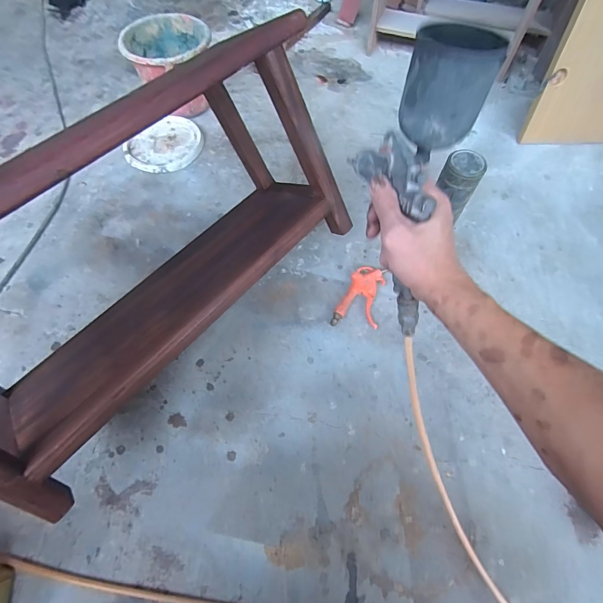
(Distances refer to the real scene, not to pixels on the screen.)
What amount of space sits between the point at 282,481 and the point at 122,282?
513mm

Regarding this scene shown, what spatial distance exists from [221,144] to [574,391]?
0.910m

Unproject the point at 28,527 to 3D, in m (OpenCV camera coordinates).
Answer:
(-0.420, 0.347, 0.534)

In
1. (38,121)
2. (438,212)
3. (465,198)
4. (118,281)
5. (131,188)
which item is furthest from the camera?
(38,121)

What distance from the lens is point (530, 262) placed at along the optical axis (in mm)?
752

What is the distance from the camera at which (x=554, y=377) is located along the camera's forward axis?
0.845 ft

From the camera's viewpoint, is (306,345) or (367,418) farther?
(306,345)

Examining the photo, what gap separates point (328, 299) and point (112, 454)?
18.71 inches

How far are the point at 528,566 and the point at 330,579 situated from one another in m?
0.298

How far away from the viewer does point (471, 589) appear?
0.499m

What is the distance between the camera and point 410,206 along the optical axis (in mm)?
324

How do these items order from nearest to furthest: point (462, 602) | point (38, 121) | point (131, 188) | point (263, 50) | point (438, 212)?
point (438, 212) < point (263, 50) < point (462, 602) < point (131, 188) < point (38, 121)

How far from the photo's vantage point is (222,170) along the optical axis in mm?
873

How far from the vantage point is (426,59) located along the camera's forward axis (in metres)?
0.296

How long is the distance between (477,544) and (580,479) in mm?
381

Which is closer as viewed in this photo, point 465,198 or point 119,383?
point 119,383

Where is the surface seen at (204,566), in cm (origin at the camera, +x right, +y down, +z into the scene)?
(-14.4, 39.5, 51.8)

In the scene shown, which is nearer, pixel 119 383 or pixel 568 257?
pixel 119 383

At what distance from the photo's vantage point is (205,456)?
0.586 m

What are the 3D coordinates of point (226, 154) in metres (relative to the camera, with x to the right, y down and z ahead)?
(-0.195, -0.380, 0.896)

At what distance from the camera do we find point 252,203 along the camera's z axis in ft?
2.333

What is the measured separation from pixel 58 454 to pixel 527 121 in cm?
115.9

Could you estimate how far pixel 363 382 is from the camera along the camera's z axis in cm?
64.0
